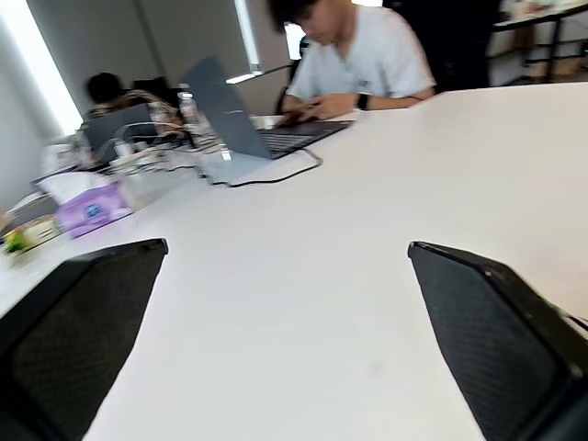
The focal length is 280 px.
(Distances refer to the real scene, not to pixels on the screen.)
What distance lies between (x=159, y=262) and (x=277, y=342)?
0.474ft

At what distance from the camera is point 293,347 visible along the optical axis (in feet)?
0.67

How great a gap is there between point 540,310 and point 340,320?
16.9 centimetres

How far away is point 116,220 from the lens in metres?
0.58

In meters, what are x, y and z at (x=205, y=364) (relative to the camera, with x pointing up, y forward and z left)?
(-0.100, 0.217, 0.071)

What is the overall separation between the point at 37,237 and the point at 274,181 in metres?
0.54

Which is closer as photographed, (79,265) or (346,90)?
(79,265)

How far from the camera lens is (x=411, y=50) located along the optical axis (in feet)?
2.50

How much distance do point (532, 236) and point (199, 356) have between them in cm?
28.9

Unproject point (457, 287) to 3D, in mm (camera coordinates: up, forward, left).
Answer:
(-13, 70, -41)

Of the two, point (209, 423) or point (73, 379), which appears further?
point (209, 423)

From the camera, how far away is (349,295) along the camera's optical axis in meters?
0.23

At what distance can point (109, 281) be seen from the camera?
0.225 feet

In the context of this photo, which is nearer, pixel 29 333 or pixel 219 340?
pixel 29 333

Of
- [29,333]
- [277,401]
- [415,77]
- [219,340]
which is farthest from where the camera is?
[415,77]

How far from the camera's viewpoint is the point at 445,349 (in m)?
0.08

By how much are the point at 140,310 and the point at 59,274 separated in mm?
25

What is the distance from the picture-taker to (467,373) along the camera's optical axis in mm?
67

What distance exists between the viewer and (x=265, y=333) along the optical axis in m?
0.23

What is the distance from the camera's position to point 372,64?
82.3 cm

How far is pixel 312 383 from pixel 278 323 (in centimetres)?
6.0

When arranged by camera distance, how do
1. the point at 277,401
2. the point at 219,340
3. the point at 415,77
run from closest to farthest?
the point at 277,401 → the point at 219,340 → the point at 415,77

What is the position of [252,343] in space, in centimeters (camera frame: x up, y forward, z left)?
(-8.5, 22.0, 3.5)
